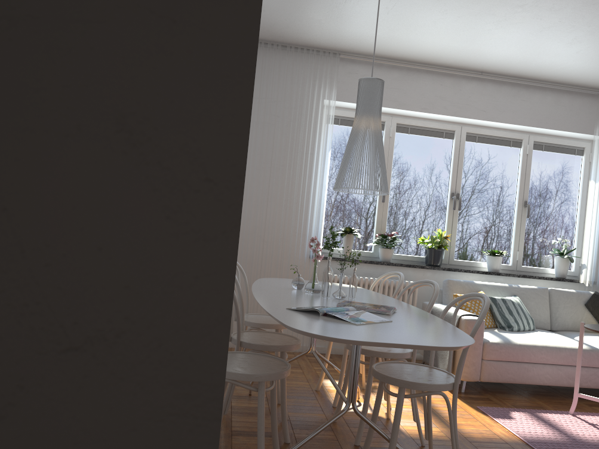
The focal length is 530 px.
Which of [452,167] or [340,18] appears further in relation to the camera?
[452,167]

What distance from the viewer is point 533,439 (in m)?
3.22

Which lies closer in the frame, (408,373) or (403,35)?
(408,373)

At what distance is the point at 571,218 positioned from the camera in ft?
18.8

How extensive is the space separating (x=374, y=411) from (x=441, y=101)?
3.57 meters

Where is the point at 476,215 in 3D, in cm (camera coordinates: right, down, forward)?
(187, -9, 560)

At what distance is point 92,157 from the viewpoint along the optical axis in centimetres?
32

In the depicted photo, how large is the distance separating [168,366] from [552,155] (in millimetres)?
6133

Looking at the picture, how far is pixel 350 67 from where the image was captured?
5.17m

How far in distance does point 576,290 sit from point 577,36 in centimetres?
238

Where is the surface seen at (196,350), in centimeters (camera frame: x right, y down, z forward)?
(-6, 8, 33)

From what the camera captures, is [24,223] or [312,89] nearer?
[24,223]

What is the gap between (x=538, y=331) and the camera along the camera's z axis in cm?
473

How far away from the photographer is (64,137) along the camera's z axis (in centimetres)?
32

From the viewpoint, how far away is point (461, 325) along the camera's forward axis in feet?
13.7

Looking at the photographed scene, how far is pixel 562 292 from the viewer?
5.09 metres

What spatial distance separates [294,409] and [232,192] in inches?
129

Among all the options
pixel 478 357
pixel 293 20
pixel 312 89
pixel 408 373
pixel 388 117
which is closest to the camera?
pixel 408 373

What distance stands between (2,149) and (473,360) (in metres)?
4.25

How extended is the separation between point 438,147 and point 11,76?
18.1 ft

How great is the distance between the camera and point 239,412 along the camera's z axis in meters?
3.23

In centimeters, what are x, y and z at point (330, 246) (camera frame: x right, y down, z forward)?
(18, 13, 304)

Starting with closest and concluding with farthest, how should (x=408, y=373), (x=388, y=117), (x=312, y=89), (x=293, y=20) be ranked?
(x=408, y=373) → (x=293, y=20) → (x=312, y=89) → (x=388, y=117)
